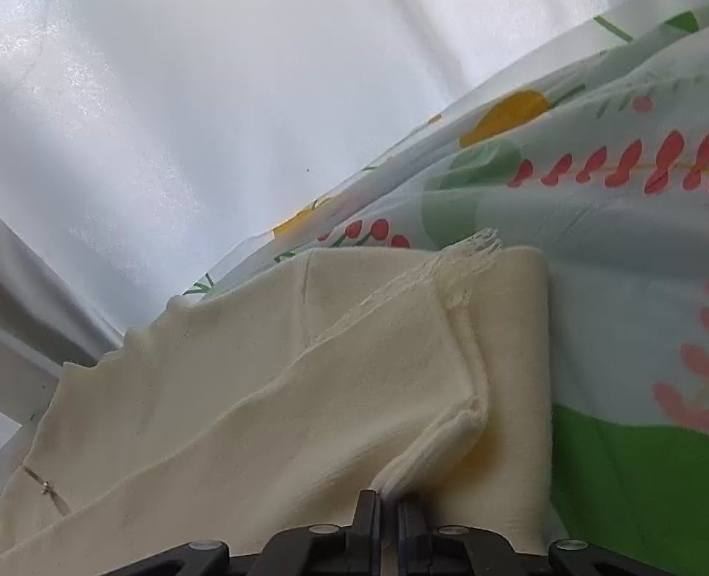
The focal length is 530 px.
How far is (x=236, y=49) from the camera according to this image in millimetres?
339

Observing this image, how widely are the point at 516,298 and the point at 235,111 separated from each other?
267mm

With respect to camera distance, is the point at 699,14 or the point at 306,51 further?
the point at 306,51

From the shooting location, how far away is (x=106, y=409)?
1.067 feet

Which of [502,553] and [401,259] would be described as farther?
[401,259]

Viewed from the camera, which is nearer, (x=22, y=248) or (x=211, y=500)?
(x=211, y=500)

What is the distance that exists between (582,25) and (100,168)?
356 millimetres

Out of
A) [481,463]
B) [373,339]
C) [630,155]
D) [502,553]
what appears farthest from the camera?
[630,155]

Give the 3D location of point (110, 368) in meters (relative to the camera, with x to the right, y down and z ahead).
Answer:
(-0.169, 0.050, 0.346)

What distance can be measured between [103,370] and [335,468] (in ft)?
0.848

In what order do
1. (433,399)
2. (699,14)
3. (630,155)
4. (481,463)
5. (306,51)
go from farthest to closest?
1. (306,51)
2. (699,14)
3. (630,155)
4. (433,399)
5. (481,463)

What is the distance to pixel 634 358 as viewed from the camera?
0.529ft

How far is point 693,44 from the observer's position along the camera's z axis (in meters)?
0.229

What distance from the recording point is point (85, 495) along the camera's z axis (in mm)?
286

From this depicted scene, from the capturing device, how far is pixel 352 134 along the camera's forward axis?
1.296 ft

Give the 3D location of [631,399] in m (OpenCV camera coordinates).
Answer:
(0.087, 0.033, 0.153)

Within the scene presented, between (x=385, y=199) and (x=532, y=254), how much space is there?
11.7 cm

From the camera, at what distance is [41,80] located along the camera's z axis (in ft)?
1.014

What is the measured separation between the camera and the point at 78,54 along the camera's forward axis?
30.8 cm

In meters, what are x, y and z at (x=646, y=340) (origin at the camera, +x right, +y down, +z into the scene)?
(0.097, 0.015, 0.162)

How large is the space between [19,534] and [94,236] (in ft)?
0.756

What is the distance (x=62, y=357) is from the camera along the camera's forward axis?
43.3 cm

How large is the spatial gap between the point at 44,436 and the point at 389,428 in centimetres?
31.3
